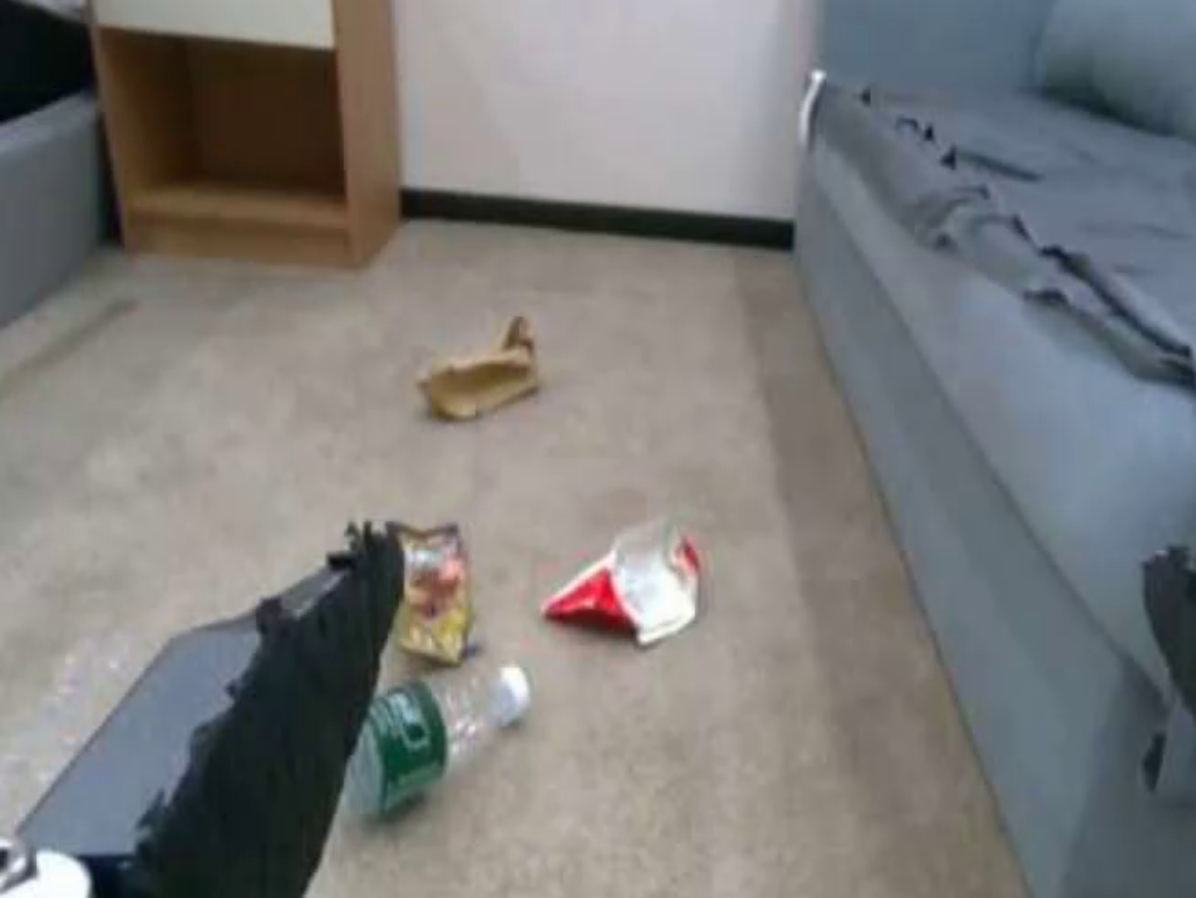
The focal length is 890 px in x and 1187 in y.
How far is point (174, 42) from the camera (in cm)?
161.1
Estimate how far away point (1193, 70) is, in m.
1.130
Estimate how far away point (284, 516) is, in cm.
94.0
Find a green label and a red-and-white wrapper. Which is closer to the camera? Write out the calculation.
Green label: pixel (405, 717), depth ≈ 62.6 cm
Red-and-white wrapper: pixel (642, 589), depth ≈ 85.8 cm
Depths: 62.6 < 85.8
Closer: green label
